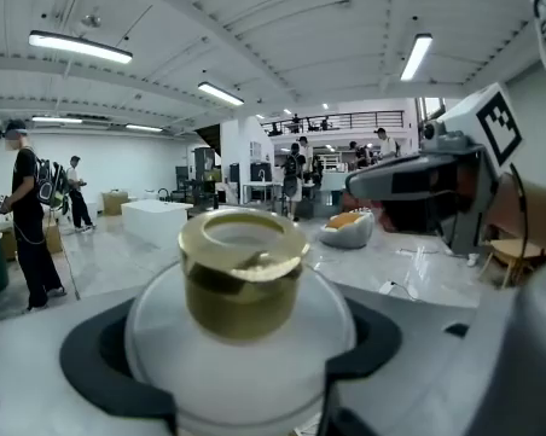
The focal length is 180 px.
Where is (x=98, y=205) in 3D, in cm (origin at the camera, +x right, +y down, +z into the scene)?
(-505.8, -20.0, 387.8)

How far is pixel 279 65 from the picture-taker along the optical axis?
253.1 centimetres

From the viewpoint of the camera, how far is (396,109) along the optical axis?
7.197 metres

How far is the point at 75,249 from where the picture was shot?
204.4 centimetres

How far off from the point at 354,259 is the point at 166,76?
4.311 m

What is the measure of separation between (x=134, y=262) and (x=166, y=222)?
30.99 inches

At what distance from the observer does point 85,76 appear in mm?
1341

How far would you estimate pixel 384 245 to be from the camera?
287.6 centimetres

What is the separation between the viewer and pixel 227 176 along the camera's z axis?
215.18 inches

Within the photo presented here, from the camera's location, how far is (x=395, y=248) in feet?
9.022

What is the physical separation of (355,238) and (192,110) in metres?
5.071

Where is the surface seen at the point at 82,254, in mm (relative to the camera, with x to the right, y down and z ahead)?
(-2940, 702, 1958)

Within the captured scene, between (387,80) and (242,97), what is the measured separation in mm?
3173

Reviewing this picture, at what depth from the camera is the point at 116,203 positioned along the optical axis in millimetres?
4319

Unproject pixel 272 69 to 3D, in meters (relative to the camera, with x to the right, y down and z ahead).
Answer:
(0.090, -2.638, 2.658)

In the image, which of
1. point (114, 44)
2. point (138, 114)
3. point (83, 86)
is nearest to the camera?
point (114, 44)

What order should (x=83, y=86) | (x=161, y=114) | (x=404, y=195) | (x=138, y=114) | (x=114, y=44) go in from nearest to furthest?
(x=404, y=195) < (x=114, y=44) < (x=83, y=86) < (x=138, y=114) < (x=161, y=114)

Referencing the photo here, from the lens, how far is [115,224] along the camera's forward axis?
11.703ft

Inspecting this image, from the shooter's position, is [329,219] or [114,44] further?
[329,219]

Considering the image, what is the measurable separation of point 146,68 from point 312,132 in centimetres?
716.6

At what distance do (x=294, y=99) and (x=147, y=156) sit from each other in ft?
15.793

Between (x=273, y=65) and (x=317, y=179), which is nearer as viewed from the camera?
(x=273, y=65)

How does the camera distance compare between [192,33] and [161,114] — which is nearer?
[192,33]
